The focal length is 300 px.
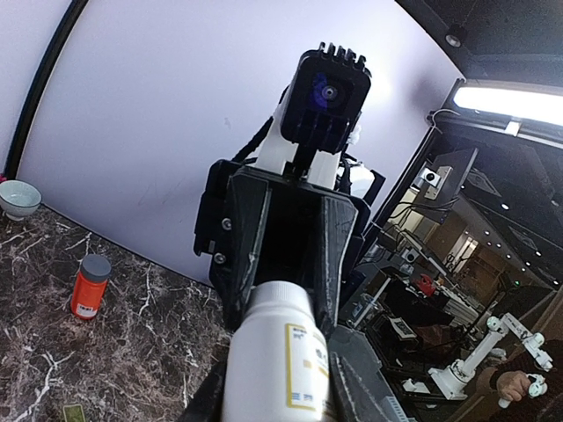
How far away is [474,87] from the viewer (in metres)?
0.577

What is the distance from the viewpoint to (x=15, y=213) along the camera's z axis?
0.473 metres

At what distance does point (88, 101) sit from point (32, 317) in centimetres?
51.6

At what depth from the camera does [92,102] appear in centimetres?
61.6

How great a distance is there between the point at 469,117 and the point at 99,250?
0.958 meters

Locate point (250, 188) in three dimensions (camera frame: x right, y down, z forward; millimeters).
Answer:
(-12, -12, 151)

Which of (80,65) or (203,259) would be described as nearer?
(80,65)

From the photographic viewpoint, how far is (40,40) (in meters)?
0.477

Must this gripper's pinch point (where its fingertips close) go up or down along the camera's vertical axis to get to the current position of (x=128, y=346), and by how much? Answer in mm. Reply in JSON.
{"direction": "down", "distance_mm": 179}

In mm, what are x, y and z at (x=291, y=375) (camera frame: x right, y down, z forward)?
(5, 43, 71)

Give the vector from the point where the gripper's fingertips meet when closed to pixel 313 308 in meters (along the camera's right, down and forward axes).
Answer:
(0.013, -0.017, 0.019)

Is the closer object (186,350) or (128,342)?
(128,342)

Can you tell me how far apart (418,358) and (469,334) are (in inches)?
31.47

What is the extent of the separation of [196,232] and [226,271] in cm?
3.8

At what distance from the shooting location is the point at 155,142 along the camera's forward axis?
68.3cm

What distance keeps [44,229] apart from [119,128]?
0.988ft

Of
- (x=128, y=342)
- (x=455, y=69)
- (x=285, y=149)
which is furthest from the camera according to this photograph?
(x=455, y=69)

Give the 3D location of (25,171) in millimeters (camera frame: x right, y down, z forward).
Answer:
(-684, -112, 631)

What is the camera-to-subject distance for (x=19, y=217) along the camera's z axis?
0.497 m

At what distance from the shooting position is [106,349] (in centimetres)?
41.0

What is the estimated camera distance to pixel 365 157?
0.794m

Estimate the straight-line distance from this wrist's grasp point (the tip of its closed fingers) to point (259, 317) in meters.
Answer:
0.021

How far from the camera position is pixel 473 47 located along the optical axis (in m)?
2.012

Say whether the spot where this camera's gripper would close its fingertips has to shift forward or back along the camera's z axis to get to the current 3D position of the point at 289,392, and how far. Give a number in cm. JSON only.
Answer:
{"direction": "back", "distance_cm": 2.7}

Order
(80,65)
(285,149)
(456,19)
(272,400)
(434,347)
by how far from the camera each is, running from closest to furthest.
(272,400) → (285,149) → (80,65) → (456,19) → (434,347)

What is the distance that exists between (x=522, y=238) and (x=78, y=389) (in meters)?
6.169
